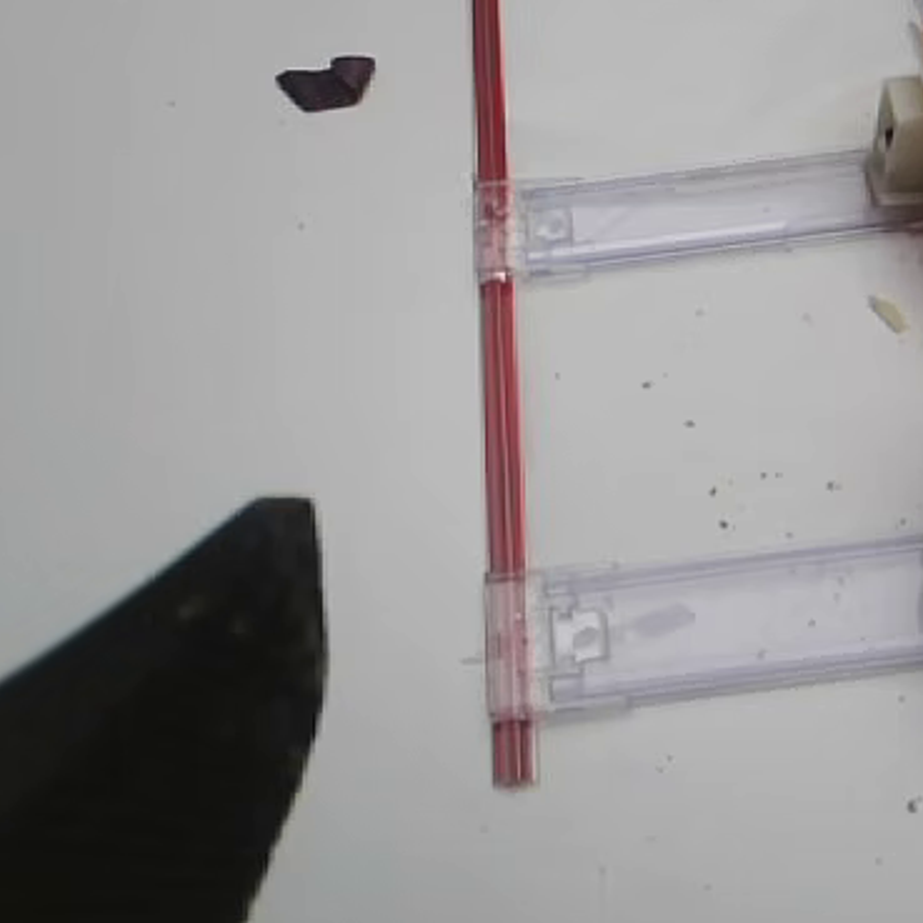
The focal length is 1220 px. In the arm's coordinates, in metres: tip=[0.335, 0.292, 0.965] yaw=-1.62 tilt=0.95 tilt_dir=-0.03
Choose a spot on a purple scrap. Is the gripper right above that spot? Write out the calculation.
Purple scrap: pixel (328, 81)
Where the gripper would land: (669, 890)
Error right in the image ~ -0.120 m
Error up in the image ~ 0.273 m
Image right, in the arm's axes = (cos(yaw), sin(yaw)) = (cos(-1.62), sin(-1.62)) = (-0.049, -0.999)
Image up, in the arm's axes = (-sin(yaw), cos(yaw)) = (0.999, -0.049)
Move = error right * image right + error up * image up = -0.120 * (-0.049, -0.999) + 0.273 * (0.999, -0.049) = (0.279, 0.107) m
Goal = tip + move = (0.335, 0.292) + (0.279, 0.107) = (0.614, 0.399) m
Distance to move = sqrt(0.279**2 + 0.107**2) = 0.299 m
Lined up (within 0.02 m)? 0.299 >= 0.02, so no
